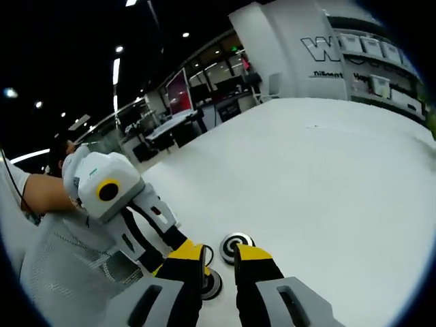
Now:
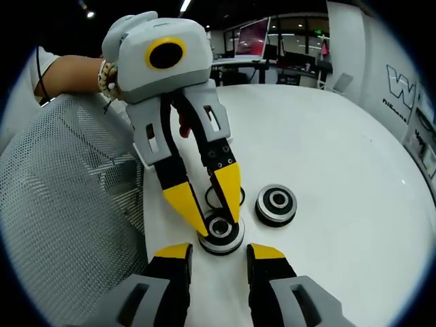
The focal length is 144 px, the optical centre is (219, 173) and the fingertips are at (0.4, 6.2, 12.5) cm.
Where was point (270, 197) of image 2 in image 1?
[228, 246]
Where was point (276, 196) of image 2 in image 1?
[232, 243]
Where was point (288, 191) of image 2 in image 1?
[240, 234]
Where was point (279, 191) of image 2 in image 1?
[233, 239]
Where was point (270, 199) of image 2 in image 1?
[228, 248]
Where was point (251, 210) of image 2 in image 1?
[220, 258]
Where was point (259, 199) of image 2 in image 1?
[220, 251]
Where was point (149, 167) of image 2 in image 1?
[136, 262]
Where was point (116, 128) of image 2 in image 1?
[100, 229]
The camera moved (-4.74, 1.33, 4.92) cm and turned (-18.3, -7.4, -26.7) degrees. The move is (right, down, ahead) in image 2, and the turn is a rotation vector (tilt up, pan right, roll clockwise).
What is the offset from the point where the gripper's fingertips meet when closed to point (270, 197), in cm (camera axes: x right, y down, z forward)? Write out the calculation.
In image 1: (228, 246)
Lens distortion: too large to triangulate
Estimated depth ≈ 13.2 cm
Right of the camera ≈ 4.9 cm
Down from the camera ≈ 2.3 cm
From the fingertips = (right, down, depth) − fingertips = (4.9, 2.3, 13.2) − (0.4, 6.2, 12.5) = (4.5, -3.9, 0.7) cm
Would closing now pinch that exact spot? no
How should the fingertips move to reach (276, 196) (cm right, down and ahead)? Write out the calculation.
In image 1: (232, 243)
Lens distortion: too large to triangulate
Estimated depth ≈ 13.5 cm
Right of the camera ≈ 5.7 cm
Down from the camera ≈ 2.3 cm
From the fingertips = (right, down, depth) − fingertips = (5.7, 2.3, 13.5) − (0.4, 6.2, 12.5) = (5.3, -3.9, 1.0) cm
Would closing now pinch that exact spot? no
